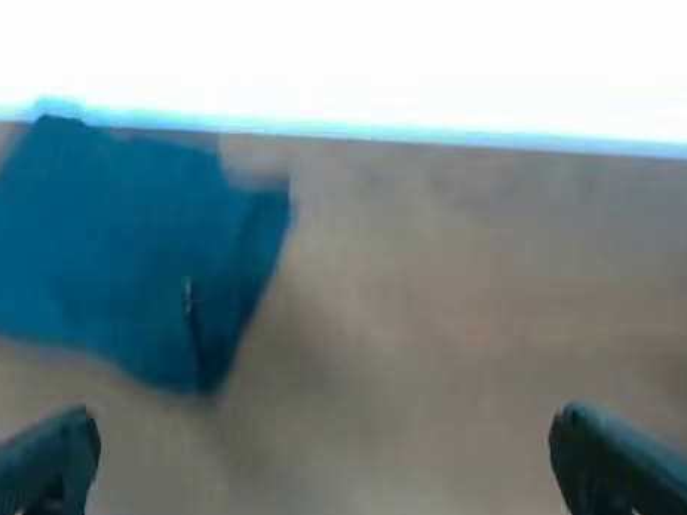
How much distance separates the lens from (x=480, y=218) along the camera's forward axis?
63.6 cm

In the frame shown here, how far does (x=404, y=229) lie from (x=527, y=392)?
0.232m

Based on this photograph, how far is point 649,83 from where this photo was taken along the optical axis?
0.687 meters

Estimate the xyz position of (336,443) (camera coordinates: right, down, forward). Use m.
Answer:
(-0.007, 0.165, 0.427)

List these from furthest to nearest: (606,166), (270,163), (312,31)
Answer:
(606,166)
(270,163)
(312,31)

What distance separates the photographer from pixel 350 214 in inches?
23.62

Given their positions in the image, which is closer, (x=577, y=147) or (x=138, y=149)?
(x=138, y=149)

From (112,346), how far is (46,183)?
173 millimetres

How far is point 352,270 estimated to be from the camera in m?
0.548

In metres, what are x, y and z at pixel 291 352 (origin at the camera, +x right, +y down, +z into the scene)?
(-0.052, 0.093, 0.472)

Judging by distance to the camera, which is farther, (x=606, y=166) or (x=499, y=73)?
(x=606, y=166)

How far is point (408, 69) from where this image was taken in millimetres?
622

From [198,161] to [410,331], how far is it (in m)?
0.300

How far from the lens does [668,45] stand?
64.3 cm

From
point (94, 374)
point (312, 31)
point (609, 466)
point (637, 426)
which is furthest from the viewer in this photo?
point (312, 31)

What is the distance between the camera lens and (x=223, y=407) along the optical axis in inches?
16.84

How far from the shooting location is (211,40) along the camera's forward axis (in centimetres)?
56.1

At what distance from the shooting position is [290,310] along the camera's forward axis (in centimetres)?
50.2

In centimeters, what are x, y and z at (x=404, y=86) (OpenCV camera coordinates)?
(8.0, -22.6, 64.2)

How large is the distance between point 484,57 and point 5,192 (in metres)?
0.563

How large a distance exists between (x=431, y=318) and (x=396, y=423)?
12.6 centimetres

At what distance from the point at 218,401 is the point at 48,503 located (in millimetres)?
367

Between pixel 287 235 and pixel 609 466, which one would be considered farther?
pixel 287 235
